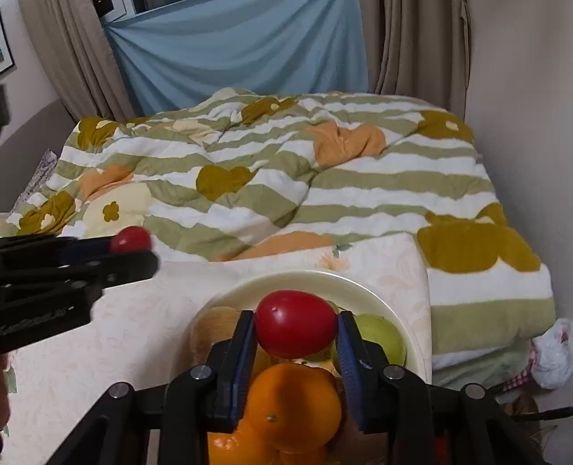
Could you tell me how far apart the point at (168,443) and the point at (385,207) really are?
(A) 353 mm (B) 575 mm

B

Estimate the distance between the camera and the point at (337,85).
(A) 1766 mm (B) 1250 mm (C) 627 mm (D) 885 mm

B

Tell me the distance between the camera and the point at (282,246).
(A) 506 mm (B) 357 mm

A

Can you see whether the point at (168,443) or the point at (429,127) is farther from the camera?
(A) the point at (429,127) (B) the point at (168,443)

A

